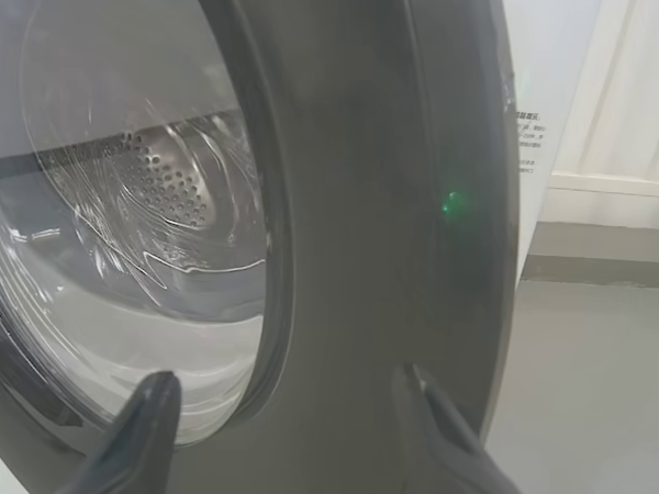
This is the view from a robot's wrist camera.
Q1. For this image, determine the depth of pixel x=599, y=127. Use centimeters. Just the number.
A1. 131.1

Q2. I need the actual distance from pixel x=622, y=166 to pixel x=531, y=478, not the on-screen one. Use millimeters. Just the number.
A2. 915

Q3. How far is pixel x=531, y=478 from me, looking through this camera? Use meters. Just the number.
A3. 0.725

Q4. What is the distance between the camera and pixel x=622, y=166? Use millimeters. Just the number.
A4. 1357

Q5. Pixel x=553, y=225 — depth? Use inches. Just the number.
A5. 57.8

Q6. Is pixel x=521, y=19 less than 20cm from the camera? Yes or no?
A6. no

